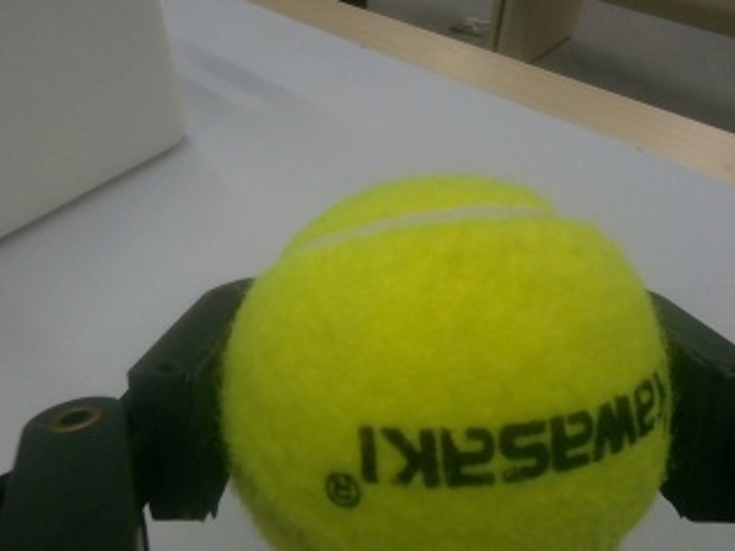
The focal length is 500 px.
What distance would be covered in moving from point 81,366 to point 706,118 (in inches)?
75.03

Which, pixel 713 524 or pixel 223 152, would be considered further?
pixel 223 152

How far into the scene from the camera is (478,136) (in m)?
0.286

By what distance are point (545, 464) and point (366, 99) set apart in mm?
292

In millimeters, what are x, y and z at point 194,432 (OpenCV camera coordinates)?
(-22, 20, 63)

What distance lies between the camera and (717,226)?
23.6 cm

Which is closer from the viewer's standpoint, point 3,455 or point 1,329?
point 3,455

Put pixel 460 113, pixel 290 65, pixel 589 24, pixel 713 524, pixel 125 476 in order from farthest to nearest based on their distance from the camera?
pixel 589 24 > pixel 290 65 > pixel 460 113 > pixel 713 524 > pixel 125 476

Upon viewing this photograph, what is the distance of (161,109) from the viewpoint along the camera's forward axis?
24.9 centimetres

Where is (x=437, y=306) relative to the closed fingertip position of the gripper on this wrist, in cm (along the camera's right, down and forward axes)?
(-0.5, -0.3, -6.1)

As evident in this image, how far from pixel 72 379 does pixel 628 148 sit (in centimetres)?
29.6

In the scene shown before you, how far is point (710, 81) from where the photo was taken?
1708mm

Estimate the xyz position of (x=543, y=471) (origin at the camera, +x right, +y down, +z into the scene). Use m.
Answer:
(0.018, 0.020, 0.049)

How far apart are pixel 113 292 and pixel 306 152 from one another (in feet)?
0.400

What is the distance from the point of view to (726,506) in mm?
68

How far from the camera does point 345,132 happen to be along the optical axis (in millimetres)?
286

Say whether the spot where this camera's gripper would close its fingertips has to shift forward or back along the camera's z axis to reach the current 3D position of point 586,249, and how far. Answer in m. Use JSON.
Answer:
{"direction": "back", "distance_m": 0.056}

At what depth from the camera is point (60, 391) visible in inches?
6.92

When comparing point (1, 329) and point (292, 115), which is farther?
point (292, 115)

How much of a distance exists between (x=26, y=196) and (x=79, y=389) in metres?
0.097

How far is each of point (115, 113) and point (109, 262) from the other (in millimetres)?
70

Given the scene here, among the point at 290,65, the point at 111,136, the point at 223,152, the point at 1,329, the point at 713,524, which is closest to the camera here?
the point at 713,524

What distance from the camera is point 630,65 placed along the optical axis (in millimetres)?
1777

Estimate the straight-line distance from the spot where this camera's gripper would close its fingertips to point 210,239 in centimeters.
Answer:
14.3

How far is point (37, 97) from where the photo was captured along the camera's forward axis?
202 millimetres

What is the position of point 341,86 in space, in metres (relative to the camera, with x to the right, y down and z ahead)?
(-0.017, -0.123, 0.323)

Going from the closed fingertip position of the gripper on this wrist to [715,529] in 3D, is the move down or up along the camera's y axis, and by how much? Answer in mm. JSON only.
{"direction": "down", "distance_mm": 70}
